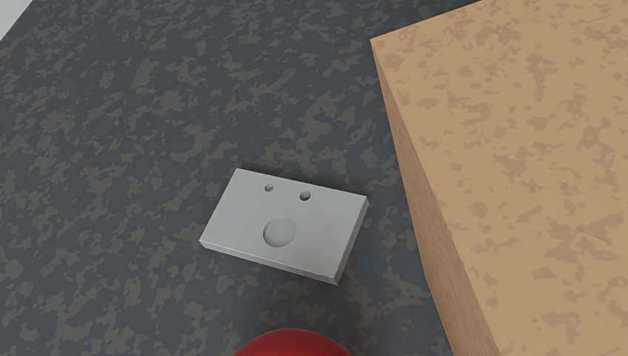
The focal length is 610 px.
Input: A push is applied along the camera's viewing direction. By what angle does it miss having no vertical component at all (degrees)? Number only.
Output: 54
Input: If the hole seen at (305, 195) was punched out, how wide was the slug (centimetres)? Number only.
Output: 0.6
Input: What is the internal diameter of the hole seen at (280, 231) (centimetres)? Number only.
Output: 1.9
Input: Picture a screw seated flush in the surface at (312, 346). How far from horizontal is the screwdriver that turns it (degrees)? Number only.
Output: 42
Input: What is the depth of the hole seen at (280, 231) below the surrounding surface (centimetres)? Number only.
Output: 0.3
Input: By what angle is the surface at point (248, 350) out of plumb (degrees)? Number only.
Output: 48
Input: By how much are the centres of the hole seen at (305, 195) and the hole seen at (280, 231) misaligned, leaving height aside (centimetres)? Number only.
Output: 2.5
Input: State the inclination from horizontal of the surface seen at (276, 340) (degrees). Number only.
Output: 39
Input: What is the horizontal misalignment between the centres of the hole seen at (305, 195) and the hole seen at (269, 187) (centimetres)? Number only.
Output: 2.3
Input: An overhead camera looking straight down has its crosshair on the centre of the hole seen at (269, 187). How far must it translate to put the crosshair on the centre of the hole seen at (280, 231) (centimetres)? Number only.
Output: 3.0
